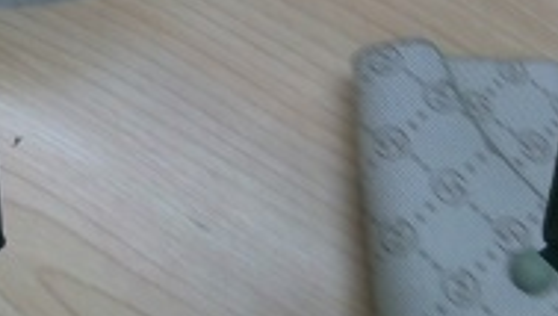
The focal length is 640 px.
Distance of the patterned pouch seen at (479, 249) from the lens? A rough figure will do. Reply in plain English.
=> The distance from the camera to the patterned pouch seen at (479, 249) is 6 inches.
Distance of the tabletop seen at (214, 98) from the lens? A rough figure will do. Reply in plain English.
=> The distance from the camera to the tabletop seen at (214, 98) is 7 inches.
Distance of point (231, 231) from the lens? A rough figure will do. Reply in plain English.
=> The distance from the camera to point (231, 231) is 7 inches.
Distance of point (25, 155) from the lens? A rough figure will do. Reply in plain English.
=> The distance from the camera to point (25, 155) is 7 inches.
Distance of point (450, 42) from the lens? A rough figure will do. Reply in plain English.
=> The distance from the camera to point (450, 42) is 8 inches.
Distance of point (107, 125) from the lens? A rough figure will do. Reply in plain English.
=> The distance from the camera to point (107, 125) is 7 inches.
